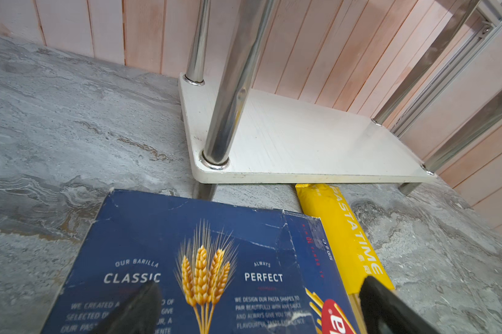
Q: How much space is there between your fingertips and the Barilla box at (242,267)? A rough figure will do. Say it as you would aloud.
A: forty-four millimetres
